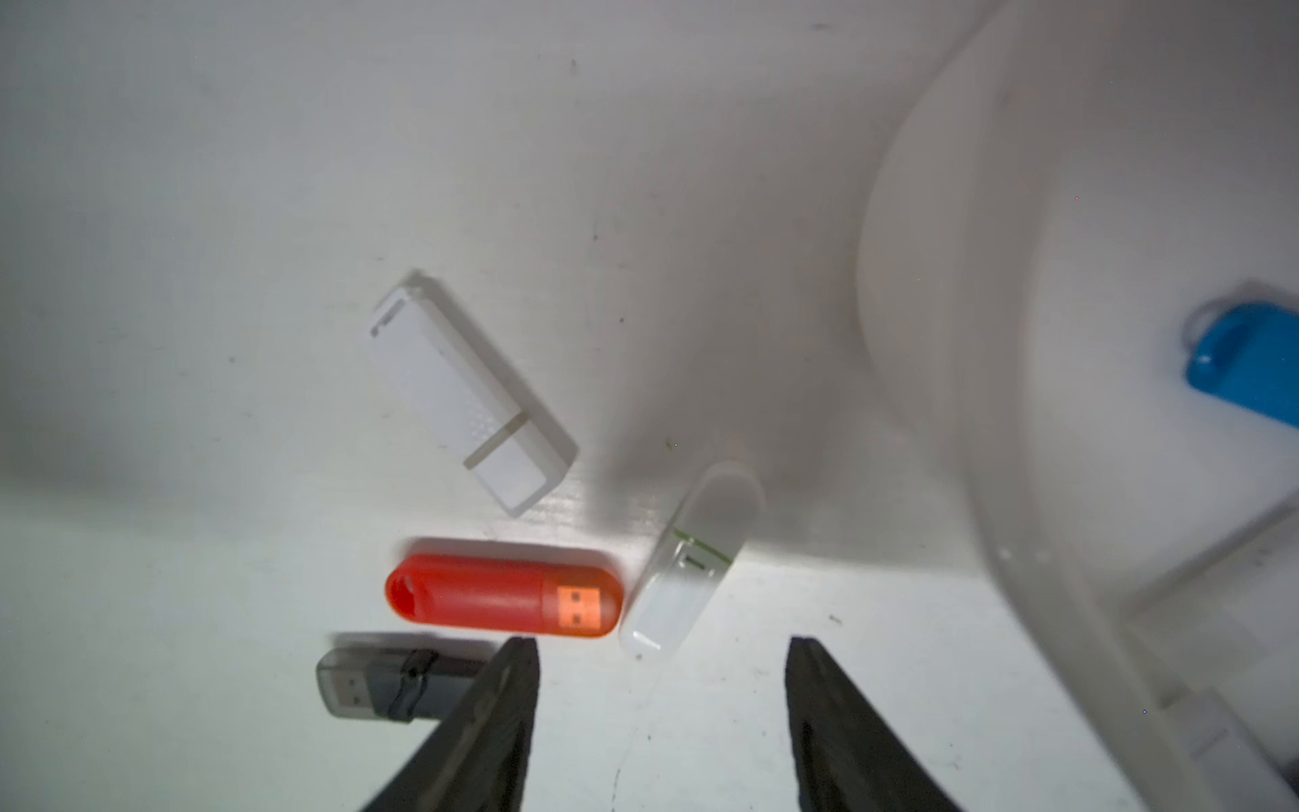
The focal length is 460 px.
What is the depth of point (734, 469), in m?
0.108
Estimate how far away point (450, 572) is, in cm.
11.8
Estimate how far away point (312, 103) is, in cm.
9.2
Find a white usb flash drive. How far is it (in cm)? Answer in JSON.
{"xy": [426, 359], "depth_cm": 10.1}
